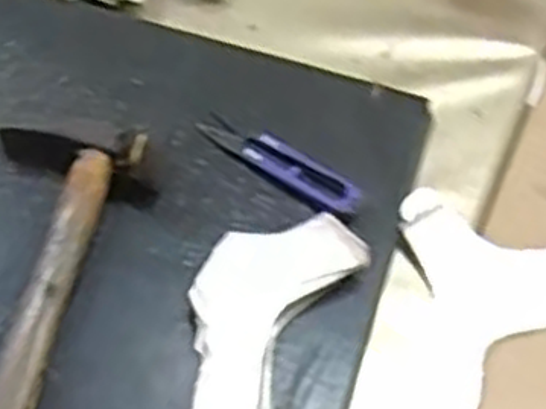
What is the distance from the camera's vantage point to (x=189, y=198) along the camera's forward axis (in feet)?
1.739

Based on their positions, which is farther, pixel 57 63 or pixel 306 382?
pixel 57 63

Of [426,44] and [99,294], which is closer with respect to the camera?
[99,294]

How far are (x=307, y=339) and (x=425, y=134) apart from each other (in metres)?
0.152

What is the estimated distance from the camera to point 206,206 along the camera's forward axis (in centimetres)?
53.1

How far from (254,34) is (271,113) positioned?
0.079 metres

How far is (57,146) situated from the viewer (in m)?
0.527

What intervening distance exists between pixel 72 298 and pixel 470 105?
0.269m

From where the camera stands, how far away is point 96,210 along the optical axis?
51.2cm

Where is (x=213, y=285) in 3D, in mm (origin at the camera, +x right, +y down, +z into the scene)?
(-29, 39, 494)

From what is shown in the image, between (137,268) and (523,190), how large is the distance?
0.228 metres

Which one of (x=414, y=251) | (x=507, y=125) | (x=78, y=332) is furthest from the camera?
(x=507, y=125)

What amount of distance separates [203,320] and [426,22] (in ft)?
0.890

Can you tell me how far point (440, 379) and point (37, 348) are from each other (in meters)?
0.202

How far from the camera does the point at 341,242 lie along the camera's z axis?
507mm

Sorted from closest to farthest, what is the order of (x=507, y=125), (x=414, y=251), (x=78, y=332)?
1. (x=78, y=332)
2. (x=414, y=251)
3. (x=507, y=125)

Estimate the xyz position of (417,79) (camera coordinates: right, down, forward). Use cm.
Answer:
(8.4, -7.3, 62.2)

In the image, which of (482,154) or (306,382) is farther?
(482,154)

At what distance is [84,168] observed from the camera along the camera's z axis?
1.693 ft

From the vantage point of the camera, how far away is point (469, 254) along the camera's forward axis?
21.86 inches

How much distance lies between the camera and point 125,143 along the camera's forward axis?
1.690 ft

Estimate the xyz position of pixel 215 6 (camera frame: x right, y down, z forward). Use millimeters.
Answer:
(-36, -121, 636)

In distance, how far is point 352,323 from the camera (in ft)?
1.681
